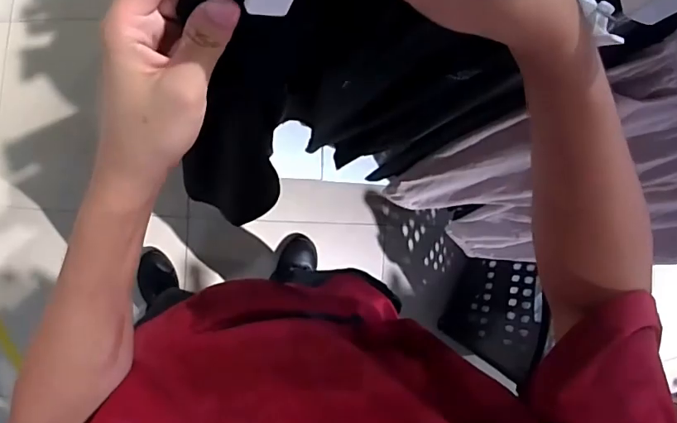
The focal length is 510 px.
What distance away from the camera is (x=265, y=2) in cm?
20.3

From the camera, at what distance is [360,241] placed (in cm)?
156.8

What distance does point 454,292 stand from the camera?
1.648 metres

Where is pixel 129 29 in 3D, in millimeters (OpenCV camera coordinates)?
(-91, -83, 204)

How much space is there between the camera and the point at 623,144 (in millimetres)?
250

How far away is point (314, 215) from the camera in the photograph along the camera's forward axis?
1.520 metres

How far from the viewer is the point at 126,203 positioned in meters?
0.251

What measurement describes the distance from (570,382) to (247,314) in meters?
0.313

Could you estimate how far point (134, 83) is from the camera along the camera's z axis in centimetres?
21.6

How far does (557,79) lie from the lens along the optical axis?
200 mm

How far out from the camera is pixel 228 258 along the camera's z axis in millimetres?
1434

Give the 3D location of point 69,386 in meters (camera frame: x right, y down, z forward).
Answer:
(-0.168, 0.120, 0.285)

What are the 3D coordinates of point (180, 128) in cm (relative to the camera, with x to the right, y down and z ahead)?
(-7.4, -4.0, 23.0)

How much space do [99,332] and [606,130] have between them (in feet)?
1.018
